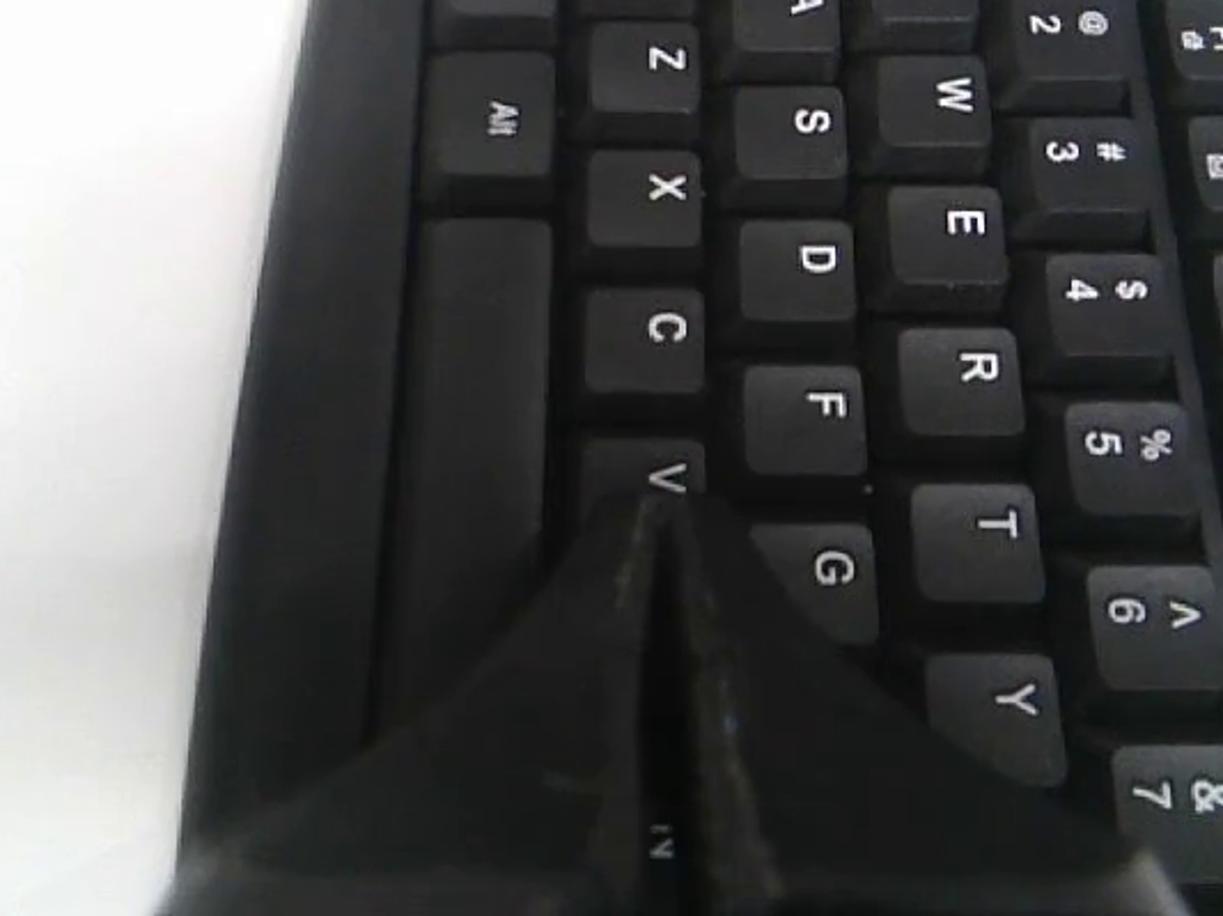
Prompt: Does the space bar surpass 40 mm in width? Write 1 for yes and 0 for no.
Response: 0

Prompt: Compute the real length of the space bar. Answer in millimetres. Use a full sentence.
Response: Measured end to end, the space bar is approximately 52 mm.

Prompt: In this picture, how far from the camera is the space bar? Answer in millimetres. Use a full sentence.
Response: The photo places the space bar at a depth of 131 mm.

